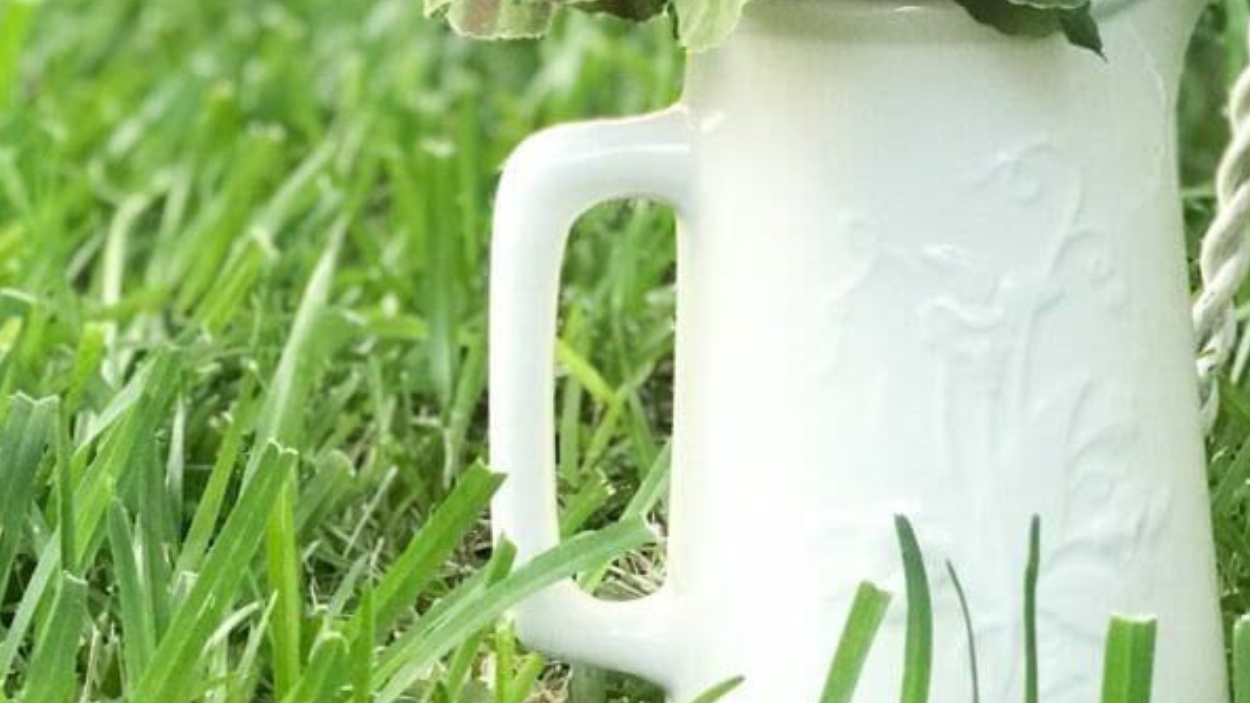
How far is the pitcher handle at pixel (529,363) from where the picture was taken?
108.2 cm

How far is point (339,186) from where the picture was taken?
152.3 cm

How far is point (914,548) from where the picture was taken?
103.6 cm

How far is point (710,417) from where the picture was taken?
107.1 cm

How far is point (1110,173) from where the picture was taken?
105.4 cm

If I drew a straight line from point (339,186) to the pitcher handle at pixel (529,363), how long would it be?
44.4 cm

